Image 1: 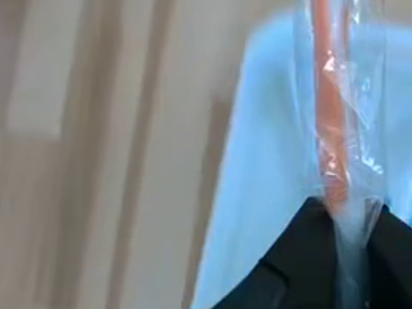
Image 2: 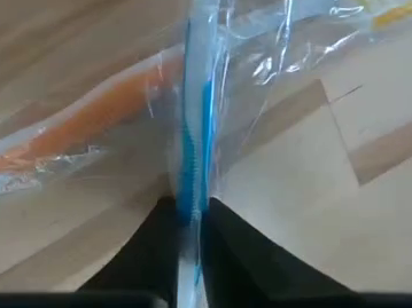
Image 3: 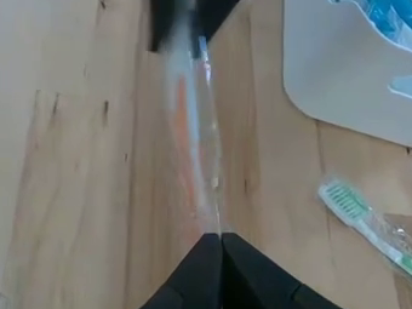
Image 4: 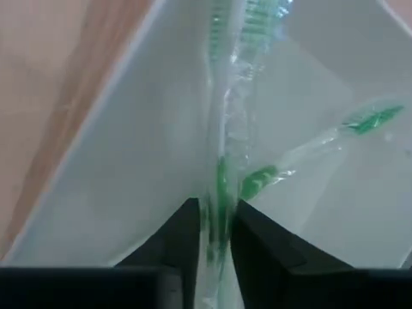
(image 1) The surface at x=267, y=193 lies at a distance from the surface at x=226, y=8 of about 11.2cm.
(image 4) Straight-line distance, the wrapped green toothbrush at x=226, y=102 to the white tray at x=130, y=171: 6.1cm.
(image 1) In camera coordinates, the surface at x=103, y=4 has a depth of 31.8cm.
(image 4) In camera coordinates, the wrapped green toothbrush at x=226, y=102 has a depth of 14.5cm.
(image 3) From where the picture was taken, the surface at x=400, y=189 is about 27.2cm away.
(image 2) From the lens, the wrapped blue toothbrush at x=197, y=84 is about 9.2cm away.
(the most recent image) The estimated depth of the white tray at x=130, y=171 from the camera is 13.9cm.
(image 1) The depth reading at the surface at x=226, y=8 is 30.4cm.
